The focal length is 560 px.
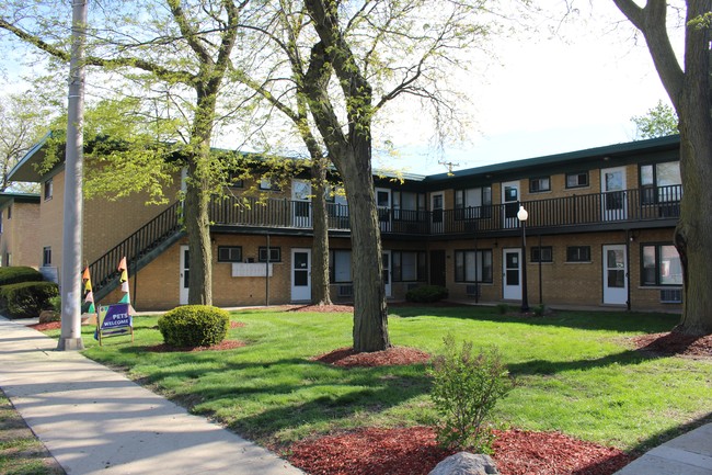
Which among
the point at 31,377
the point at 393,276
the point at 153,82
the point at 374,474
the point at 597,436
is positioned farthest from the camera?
the point at 393,276

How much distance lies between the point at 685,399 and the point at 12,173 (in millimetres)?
27520

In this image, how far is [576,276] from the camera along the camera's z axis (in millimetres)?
22516

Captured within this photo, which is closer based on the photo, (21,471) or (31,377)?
(21,471)

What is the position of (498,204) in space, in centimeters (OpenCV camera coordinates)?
(633, -145, 2464)

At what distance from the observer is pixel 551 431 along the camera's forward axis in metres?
5.58

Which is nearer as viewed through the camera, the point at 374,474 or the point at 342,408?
the point at 374,474

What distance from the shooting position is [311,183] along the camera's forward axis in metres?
19.9

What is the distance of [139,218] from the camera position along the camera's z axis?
21.0 metres

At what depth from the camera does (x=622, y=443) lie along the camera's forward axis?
5258 millimetres

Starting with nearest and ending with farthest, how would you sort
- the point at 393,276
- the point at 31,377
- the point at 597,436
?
the point at 597,436 < the point at 31,377 < the point at 393,276

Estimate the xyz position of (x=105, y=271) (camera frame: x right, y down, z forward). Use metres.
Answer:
(-8.66, 1.17, 19.25)

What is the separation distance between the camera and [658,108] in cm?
4641

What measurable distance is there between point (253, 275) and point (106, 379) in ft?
47.1

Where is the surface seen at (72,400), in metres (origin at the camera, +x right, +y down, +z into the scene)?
(-3.69, 2.13, 7.26)

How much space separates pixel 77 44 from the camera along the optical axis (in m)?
10.3

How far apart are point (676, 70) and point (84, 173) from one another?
15600mm

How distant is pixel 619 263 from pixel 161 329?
17.3 m

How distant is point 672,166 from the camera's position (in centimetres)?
1983

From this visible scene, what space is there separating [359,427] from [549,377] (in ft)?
11.9

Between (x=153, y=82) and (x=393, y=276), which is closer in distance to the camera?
(x=153, y=82)

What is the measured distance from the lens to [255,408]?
6.53 meters

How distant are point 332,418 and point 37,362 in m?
6.91
